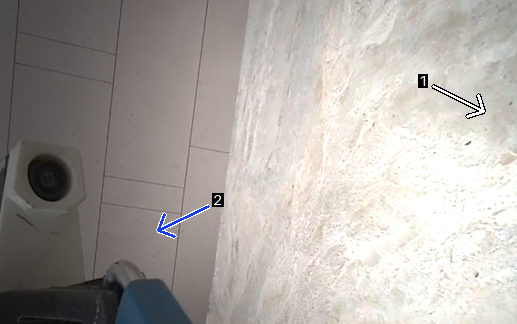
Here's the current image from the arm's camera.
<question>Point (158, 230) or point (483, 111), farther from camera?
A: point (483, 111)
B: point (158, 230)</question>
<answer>B</answer>
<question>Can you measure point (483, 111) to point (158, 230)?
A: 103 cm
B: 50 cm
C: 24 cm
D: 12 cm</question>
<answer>B</answer>
